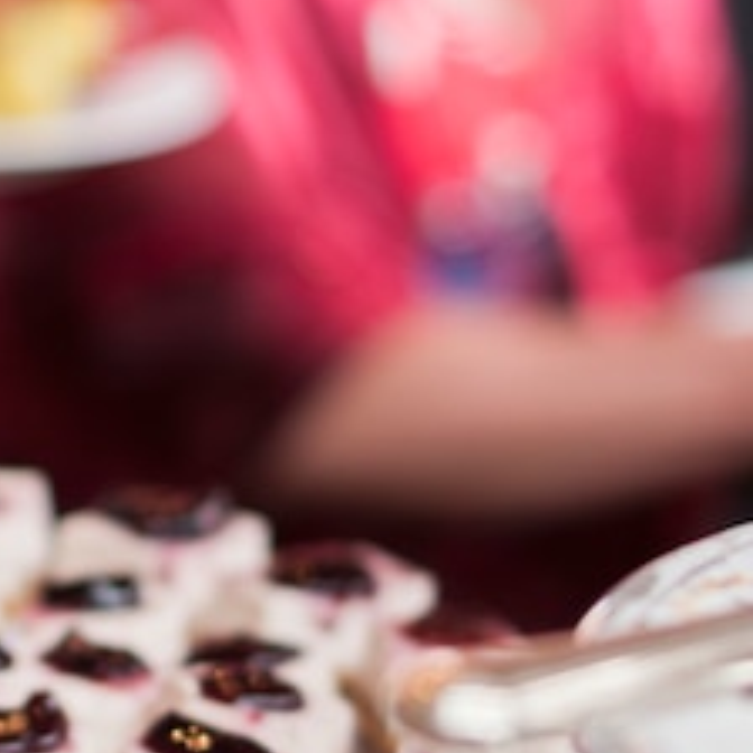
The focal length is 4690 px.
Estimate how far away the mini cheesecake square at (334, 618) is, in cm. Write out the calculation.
Opposite edges: (203, 625), (437, 588)
True span ≈ 6.1 cm
Apparent span = √((437 - 203)² + (625 - 588)²) = 237 px
Distance = focal length · true span / apparent span = 4690 · 6.1 / 237 = 120.7 cm
